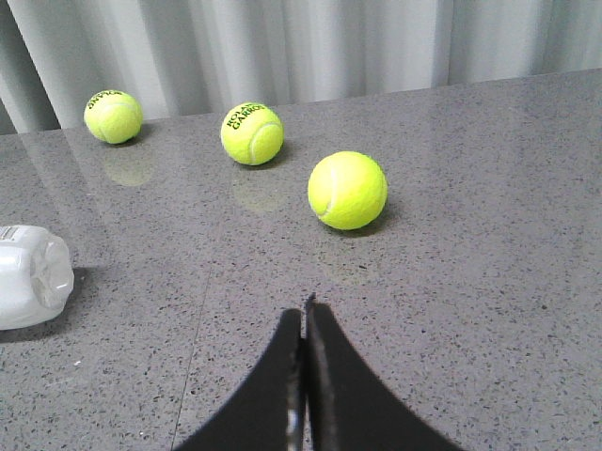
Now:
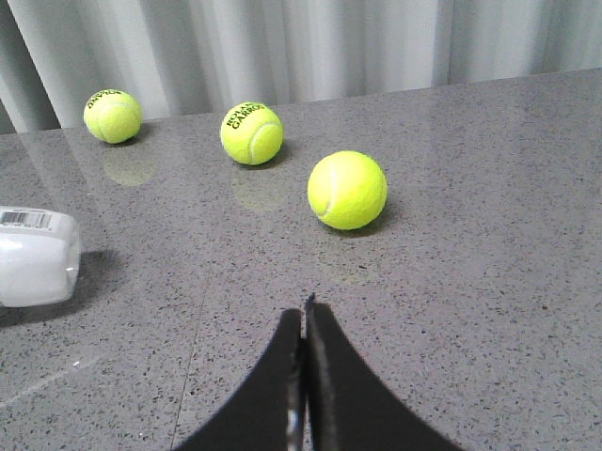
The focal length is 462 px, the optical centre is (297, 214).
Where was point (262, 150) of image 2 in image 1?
[263, 151]
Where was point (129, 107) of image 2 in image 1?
[129, 107]
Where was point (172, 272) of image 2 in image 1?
[173, 272]
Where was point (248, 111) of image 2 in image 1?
[248, 111]
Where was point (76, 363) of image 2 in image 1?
[77, 362]
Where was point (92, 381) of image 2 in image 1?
[93, 381]
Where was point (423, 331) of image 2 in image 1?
[423, 330]
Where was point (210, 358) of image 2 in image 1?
[210, 358]
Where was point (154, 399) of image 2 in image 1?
[155, 399]
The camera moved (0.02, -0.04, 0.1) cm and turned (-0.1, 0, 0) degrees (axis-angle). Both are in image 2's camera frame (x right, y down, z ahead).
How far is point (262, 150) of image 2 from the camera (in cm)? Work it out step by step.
In image 1: (263, 151)
Lens distortion: small
Corrected for the turn = (263, 151) rotated by (0.1, 0, 0) degrees = (263, 150)
Parallax in x = 263 − 262 = 1 px, too small to triangulate
Depth ≈ 49.0 cm
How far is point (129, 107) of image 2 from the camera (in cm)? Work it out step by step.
In image 1: (129, 107)
Lens distortion: small
Corrected for the turn = (129, 107) rotated by (0.1, 0, 0) degrees = (129, 106)
Parallax in y = 106 − 107 = -1 px, too small to triangulate
Depth ≈ 57.6 cm
